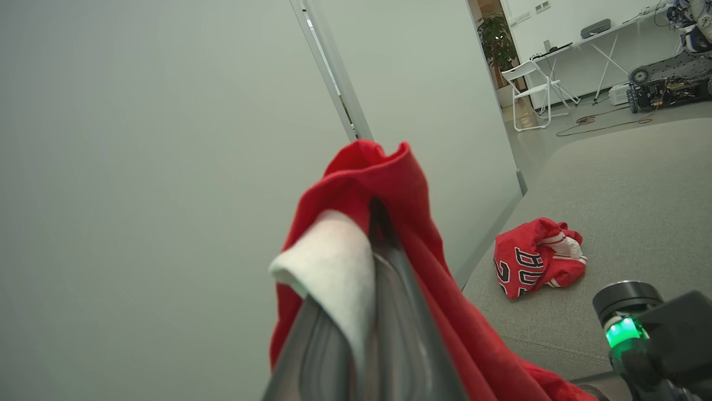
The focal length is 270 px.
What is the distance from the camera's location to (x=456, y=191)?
1.04 m

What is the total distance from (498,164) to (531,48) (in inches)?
118.58

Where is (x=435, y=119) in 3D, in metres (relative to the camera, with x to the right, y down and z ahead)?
(0.285, -0.260, 0.991)

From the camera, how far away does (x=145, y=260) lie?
421 millimetres

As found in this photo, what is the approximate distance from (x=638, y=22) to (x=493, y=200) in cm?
309.5

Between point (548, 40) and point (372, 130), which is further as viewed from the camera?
point (548, 40)

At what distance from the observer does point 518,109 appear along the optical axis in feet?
11.70

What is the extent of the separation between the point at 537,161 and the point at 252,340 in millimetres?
2414

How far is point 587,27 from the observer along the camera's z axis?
9.329 ft

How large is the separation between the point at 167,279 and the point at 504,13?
170.88 inches

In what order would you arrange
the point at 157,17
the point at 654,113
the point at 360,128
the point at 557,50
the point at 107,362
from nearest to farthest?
1. the point at 107,362
2. the point at 157,17
3. the point at 360,128
4. the point at 654,113
5. the point at 557,50

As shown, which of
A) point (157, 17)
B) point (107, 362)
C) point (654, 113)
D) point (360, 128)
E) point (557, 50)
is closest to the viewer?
point (107, 362)

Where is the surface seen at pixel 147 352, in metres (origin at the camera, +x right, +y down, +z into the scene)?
(-0.333, 0.257, 0.409)

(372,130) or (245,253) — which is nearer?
(245,253)

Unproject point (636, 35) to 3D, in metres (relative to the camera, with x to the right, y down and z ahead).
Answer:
(2.855, -1.584, 2.605)

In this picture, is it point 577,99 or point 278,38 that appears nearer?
point 278,38

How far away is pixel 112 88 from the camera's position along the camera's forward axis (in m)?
0.41

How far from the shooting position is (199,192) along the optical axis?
48.4cm

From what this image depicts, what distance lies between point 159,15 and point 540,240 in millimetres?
799

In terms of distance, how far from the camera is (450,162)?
1.03m

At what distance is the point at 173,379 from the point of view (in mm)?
427

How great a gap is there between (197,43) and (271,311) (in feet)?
1.78

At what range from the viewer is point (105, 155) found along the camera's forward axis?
398 mm
